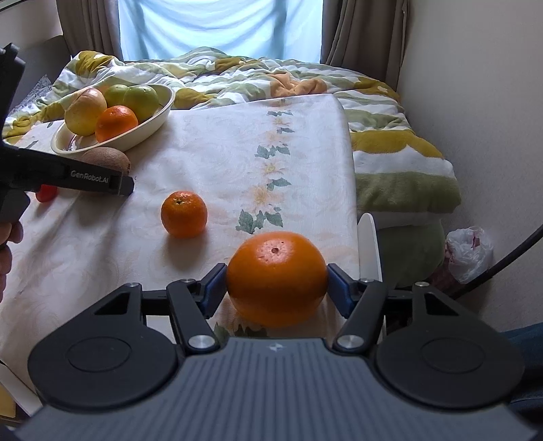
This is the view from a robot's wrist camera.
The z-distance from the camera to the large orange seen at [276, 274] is 11.0 centimeters.
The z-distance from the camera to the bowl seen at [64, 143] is 25.7 centimeters.
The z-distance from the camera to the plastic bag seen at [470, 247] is 48.0 centimeters.
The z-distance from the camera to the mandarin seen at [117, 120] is 23.2 centimeters.
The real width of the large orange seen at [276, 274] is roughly 4.9 centimeters.
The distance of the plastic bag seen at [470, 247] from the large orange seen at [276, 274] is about 60.9 centimeters.
